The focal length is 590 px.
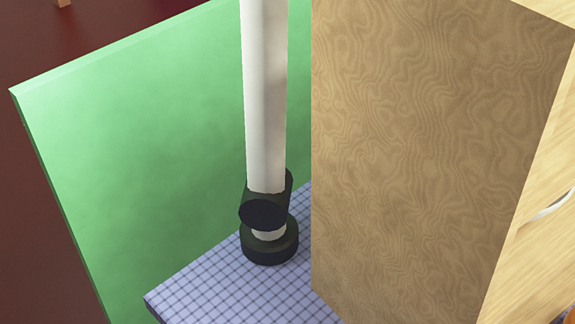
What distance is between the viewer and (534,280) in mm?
540

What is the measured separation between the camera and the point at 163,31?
76.1 centimetres

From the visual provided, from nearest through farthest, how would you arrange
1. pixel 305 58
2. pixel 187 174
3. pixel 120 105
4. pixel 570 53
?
pixel 570 53 < pixel 120 105 < pixel 187 174 < pixel 305 58

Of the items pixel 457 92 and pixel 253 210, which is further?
pixel 253 210

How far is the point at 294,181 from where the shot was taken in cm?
116.0

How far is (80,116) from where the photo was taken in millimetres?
737

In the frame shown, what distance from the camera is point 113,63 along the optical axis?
0.732 meters

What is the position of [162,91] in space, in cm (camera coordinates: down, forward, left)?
(-9.6, 80.9, 17.2)

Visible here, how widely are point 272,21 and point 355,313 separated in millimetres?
332

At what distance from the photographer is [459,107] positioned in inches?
15.19

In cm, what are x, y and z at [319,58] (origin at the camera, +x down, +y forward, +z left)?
(-8.7, 49.5, -2.7)

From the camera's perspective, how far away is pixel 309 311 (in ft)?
2.321

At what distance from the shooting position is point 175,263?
1.023m

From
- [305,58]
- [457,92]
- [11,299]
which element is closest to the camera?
[457,92]

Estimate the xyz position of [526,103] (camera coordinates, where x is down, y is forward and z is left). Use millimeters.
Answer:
(-33, 340, -138)

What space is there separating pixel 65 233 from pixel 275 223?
149.8 centimetres

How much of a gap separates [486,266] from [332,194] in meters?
0.184

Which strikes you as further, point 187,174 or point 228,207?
point 228,207

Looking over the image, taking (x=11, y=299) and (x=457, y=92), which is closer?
(x=457, y=92)

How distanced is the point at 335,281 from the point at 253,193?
0.137 meters

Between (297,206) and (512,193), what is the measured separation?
0.473 m

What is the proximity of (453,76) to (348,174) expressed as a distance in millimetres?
181

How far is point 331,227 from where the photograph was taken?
24.15 inches
